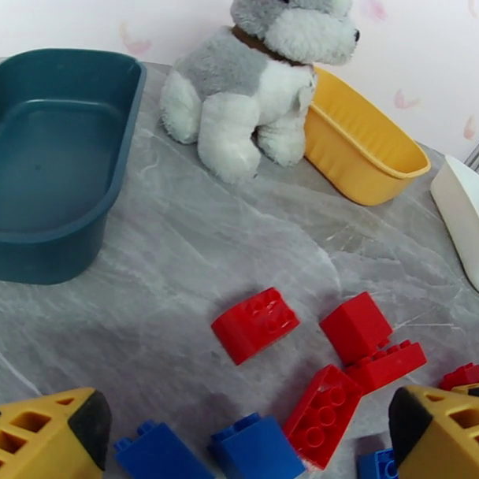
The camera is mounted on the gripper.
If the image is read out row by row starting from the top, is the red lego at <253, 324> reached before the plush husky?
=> no
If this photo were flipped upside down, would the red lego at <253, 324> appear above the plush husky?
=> yes
